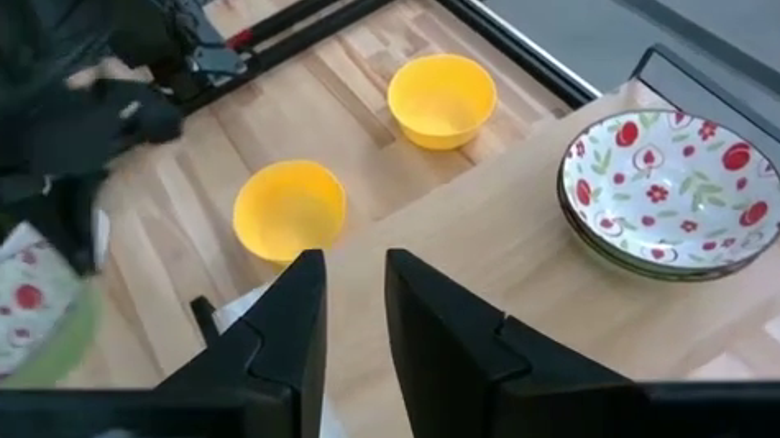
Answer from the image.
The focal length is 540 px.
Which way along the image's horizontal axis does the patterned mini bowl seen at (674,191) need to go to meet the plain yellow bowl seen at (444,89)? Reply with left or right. left
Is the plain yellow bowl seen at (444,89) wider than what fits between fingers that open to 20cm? no
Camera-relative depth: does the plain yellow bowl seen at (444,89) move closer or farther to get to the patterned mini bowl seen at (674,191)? closer
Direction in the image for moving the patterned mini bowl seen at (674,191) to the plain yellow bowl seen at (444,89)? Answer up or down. up
